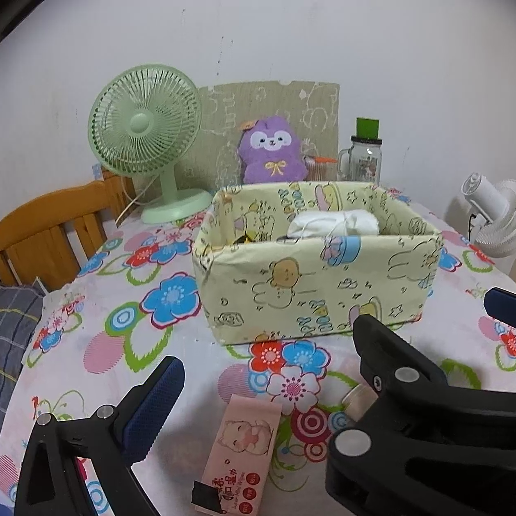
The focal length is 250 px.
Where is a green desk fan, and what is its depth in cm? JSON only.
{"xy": [145, 127], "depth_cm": 30.6}
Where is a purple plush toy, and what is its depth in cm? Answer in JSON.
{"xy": [270, 151], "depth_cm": 47.8}
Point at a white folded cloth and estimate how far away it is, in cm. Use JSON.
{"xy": [333, 223], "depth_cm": 22.7}
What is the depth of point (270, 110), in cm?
51.2
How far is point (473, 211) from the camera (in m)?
0.613
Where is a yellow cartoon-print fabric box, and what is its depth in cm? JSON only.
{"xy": [318, 287], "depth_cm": 18.2}
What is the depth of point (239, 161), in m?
0.581
